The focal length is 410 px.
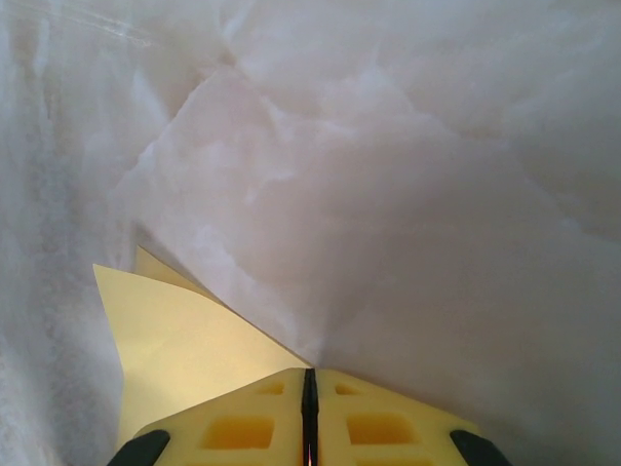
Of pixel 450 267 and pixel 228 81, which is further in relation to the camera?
pixel 228 81

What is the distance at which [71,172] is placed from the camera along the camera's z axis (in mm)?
171

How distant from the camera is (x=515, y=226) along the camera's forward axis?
0.218ft

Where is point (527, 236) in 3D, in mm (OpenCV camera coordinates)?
(35, 1, 65)

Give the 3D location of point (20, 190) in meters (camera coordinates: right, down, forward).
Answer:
(-0.155, -0.023, 0.213)

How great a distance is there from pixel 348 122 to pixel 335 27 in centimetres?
2.0

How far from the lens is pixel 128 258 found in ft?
0.481

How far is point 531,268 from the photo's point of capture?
66 mm

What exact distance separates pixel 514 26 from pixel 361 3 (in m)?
0.030

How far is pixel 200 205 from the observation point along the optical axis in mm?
118

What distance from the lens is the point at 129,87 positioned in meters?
0.136

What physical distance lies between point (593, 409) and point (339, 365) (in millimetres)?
48

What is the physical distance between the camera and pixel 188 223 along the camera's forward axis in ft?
0.401

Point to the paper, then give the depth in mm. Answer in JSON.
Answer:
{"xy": [177, 344], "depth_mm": 132}

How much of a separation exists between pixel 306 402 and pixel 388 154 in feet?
0.166

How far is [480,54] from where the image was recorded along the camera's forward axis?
0.067 m

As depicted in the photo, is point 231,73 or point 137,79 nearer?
point 231,73

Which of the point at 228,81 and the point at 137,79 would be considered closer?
the point at 228,81
